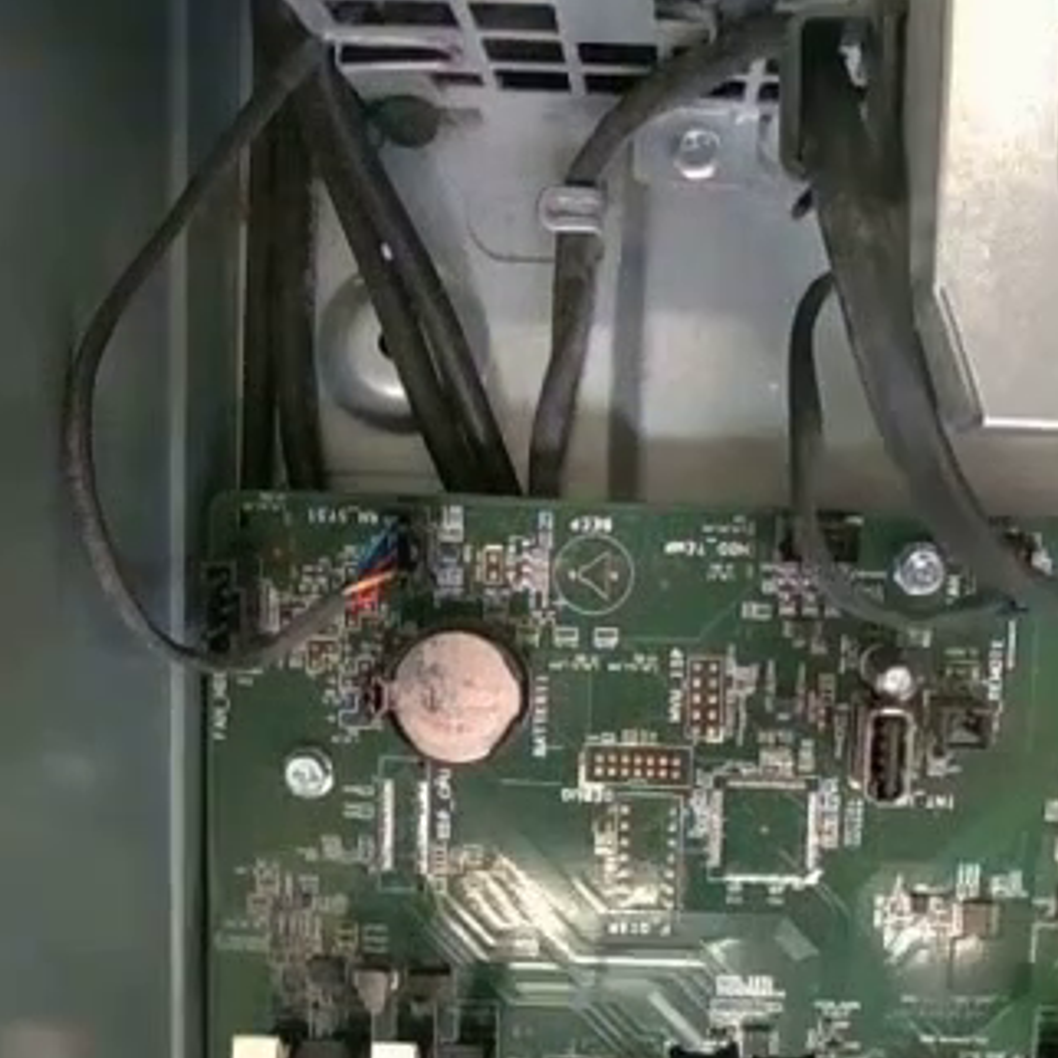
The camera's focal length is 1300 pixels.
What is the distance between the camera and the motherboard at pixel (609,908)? 20.9 centimetres.
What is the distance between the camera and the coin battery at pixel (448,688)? 19.9 centimetres.
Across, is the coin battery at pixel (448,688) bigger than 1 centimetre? Yes.
